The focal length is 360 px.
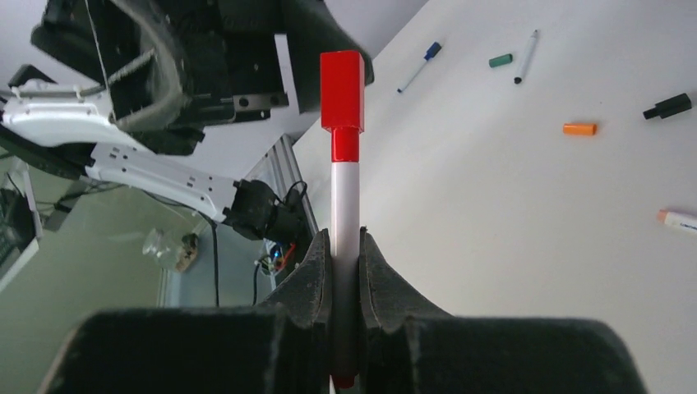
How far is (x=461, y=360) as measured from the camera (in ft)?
0.10

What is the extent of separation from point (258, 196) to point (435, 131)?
0.979ft

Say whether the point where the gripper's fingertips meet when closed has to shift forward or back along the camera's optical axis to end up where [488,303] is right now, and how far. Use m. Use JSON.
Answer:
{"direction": "forward", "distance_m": 0.228}

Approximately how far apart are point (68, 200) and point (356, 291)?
96.4 cm

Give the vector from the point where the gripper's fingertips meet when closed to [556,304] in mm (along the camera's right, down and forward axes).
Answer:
(196, 85, 184)

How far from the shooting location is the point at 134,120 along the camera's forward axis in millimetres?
172

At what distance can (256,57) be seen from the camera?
22.3 centimetres

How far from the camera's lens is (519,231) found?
0.39 m

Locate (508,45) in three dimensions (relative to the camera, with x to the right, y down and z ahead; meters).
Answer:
(0.228, -0.220, 0.511)

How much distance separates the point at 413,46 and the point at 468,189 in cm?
35.1

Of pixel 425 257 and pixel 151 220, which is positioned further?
pixel 151 220

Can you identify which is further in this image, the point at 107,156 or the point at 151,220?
the point at 151,220

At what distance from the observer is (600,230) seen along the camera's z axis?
0.34 metres

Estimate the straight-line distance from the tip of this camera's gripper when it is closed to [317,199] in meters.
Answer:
0.53

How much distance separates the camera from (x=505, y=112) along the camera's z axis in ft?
1.52

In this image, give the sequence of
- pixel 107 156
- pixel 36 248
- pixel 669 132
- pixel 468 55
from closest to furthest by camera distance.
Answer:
1. pixel 669 132
2. pixel 107 156
3. pixel 468 55
4. pixel 36 248

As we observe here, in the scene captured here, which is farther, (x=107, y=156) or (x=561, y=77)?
(x=107, y=156)

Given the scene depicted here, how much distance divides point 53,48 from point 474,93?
1.558ft

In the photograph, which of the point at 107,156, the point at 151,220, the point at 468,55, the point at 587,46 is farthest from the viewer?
the point at 151,220

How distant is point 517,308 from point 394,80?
459mm

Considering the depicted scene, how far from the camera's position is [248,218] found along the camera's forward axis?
22.08 inches

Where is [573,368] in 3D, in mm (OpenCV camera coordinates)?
(20, 15, 31)

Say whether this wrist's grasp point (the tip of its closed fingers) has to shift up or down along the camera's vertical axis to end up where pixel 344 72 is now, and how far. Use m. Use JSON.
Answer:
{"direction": "up", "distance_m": 0.056}

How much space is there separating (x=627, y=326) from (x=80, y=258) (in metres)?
1.36

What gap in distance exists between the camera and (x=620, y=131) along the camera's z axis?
0.36m

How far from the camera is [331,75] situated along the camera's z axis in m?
0.11

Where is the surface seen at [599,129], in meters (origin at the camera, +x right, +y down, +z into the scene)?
(0.265, -0.073, 0.375)
